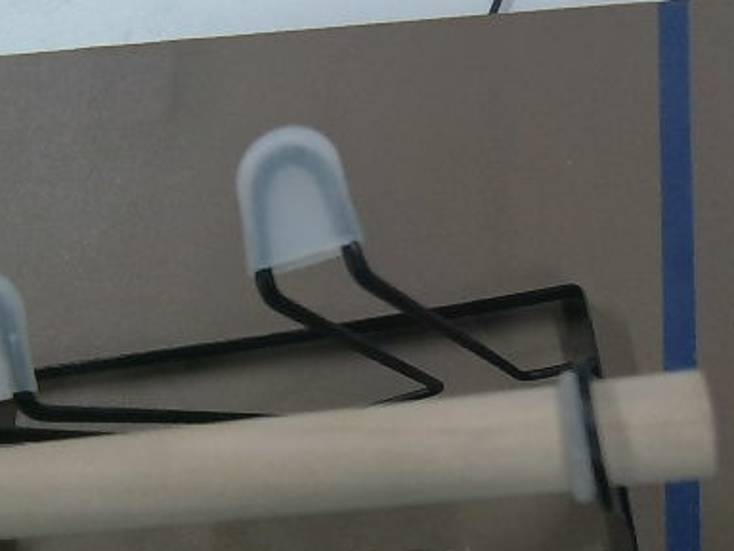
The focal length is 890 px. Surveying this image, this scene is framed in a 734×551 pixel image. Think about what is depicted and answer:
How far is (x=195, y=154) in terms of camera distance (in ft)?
1.16

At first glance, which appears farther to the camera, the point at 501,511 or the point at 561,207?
the point at 561,207

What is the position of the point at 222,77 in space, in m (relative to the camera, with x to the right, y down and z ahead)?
(-0.057, -0.079, 0.361)

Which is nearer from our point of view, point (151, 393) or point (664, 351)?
point (664, 351)

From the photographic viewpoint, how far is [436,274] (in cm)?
31.3

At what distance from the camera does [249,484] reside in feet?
0.40

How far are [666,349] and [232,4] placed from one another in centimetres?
32.4

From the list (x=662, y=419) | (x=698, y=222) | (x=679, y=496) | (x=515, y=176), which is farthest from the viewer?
(x=515, y=176)

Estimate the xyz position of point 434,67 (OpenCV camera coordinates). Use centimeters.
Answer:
(2.5, -7.7, 33.6)

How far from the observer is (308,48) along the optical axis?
354mm

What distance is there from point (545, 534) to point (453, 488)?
174 millimetres

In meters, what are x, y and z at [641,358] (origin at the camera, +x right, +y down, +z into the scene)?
(0.089, 0.027, 0.285)

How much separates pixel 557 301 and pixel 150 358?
0.492ft

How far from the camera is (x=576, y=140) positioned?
31.2 centimetres

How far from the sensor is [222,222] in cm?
34.3

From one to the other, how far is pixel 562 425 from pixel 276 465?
40 millimetres

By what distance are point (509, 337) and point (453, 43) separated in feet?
0.38

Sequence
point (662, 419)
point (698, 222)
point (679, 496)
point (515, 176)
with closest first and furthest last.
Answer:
point (662, 419), point (679, 496), point (698, 222), point (515, 176)

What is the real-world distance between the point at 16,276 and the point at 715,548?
279mm

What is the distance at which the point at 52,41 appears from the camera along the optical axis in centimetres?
52.6

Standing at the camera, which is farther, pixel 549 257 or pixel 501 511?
pixel 549 257

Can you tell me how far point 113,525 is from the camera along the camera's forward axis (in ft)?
0.42

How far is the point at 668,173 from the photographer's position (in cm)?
30.0
